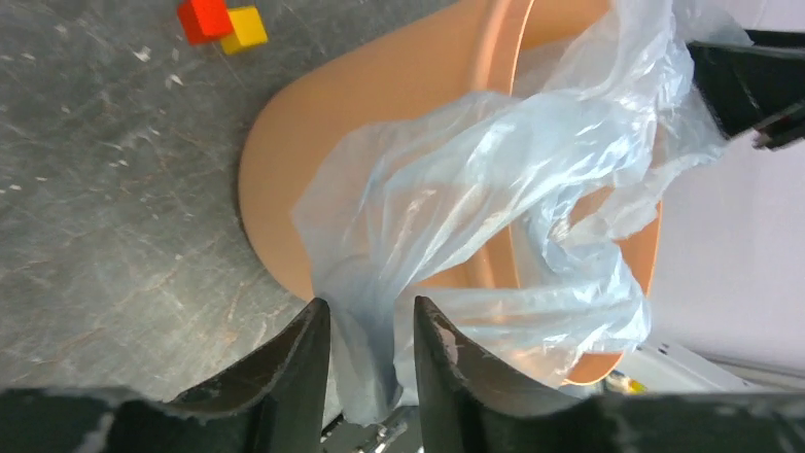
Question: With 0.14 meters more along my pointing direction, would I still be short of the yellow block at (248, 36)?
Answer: yes

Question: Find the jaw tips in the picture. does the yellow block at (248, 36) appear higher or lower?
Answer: The yellow block at (248, 36) is higher in the picture.

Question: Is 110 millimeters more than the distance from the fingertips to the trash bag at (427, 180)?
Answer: yes

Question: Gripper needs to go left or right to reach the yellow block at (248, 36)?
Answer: Left, no doubt.

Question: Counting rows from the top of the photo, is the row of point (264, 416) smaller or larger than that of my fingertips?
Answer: The row number is larger for point (264, 416).

